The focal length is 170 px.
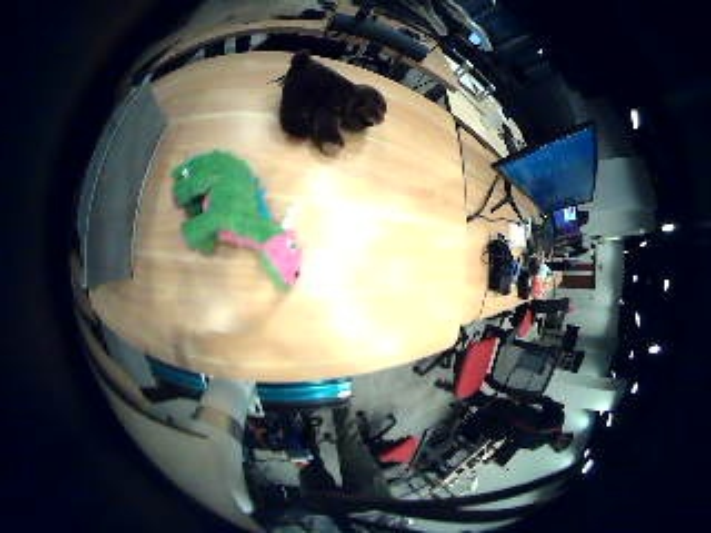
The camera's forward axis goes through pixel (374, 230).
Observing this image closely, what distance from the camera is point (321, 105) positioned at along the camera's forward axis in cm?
21.7

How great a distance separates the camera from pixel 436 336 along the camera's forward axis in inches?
14.67

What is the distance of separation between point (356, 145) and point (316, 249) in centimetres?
22.0

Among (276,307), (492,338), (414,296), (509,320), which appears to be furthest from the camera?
(509,320)

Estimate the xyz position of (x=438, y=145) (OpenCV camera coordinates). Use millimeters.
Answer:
(197, -272, 410)

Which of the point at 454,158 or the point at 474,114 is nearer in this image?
the point at 454,158

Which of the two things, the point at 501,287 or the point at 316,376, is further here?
the point at 501,287

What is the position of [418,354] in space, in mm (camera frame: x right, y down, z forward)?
(120, 271, 348)

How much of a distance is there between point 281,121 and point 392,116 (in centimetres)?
26.5

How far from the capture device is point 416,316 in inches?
13.75

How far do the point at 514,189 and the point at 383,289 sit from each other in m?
0.973

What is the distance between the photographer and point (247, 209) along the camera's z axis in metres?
0.191

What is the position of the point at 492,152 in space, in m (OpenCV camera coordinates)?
(0.647, -0.473, 0.683)

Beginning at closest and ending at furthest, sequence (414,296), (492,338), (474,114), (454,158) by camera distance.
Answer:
(414,296), (454,158), (474,114), (492,338)

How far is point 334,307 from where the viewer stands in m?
0.279

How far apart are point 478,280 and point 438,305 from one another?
0.868 ft

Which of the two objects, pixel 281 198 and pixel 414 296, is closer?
pixel 281 198

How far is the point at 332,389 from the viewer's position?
31.5 cm

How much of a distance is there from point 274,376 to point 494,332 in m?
1.417

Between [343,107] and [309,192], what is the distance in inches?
6.17

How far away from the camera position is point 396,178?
34.4 cm

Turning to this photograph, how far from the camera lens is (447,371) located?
1.452 meters

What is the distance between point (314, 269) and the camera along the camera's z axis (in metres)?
0.269
